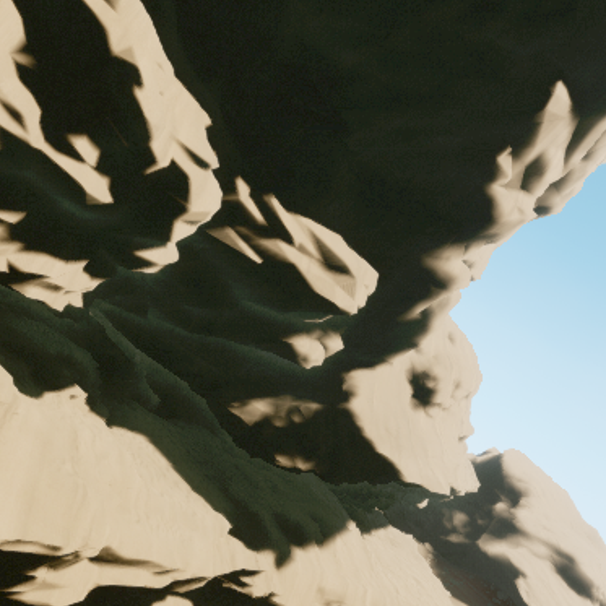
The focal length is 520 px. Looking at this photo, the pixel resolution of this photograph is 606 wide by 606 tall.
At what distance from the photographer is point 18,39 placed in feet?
30.2

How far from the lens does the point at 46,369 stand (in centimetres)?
1727

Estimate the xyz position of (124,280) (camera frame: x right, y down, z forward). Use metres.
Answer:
(-5.89, -0.75, 17.72)

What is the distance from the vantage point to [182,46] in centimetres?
1421

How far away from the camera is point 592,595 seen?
6438 centimetres

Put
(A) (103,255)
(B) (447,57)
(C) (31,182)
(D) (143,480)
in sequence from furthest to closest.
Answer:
(D) (143,480), (B) (447,57), (A) (103,255), (C) (31,182)

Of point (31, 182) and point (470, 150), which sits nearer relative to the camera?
point (31, 182)

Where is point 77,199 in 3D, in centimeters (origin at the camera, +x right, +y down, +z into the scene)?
(-487, -226, 1163)

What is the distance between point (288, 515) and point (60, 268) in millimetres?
17098

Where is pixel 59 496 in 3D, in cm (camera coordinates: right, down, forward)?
(-583, 467, 1289)

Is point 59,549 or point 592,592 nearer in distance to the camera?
point 59,549

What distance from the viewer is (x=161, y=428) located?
24180 mm

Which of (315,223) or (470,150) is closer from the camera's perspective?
(315,223)

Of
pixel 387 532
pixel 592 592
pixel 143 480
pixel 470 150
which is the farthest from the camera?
pixel 592 592

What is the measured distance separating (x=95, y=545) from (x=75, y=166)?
29.7ft

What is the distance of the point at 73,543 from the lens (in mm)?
12513

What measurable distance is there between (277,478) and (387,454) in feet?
27.4

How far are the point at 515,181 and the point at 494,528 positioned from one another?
67738 millimetres

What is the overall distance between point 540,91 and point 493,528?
71.5 meters

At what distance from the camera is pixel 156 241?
46.1 feet

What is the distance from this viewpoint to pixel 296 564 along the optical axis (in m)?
22.0

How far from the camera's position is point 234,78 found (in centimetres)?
1714

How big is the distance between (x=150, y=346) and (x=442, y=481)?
50.1ft
